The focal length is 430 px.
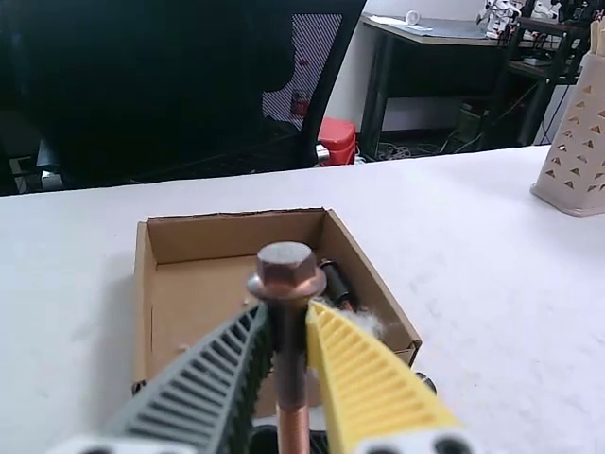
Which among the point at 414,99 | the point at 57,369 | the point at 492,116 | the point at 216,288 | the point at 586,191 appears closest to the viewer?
the point at 57,369

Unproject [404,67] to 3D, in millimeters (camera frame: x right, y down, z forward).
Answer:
(478, -759, 1999)

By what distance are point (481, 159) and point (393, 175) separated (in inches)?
6.21

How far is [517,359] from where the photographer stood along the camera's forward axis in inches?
11.38

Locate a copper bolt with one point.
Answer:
(286, 270)

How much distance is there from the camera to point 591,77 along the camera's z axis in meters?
0.448

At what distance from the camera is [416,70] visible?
79.75 inches

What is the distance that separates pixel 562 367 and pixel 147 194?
0.416 metres

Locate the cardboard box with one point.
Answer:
(150, 283)

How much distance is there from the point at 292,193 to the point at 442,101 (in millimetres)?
2068

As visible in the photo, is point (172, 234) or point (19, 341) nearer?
point (19, 341)

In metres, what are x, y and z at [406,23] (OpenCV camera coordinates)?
(0.457, -0.900, 1.865)

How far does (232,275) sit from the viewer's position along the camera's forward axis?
0.342 meters

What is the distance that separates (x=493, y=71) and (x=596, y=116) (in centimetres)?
192.8

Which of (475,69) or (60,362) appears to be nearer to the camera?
(60,362)

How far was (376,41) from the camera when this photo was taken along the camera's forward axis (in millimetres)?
2007

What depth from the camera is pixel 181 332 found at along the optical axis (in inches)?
11.43

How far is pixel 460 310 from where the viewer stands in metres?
0.329

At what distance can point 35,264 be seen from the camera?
358 millimetres
